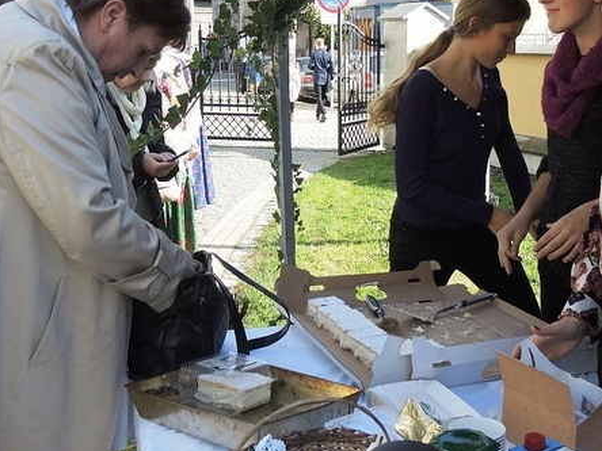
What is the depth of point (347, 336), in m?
2.006
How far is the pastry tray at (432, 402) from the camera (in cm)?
167.5
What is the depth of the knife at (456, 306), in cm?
218.6
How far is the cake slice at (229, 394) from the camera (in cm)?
166.5
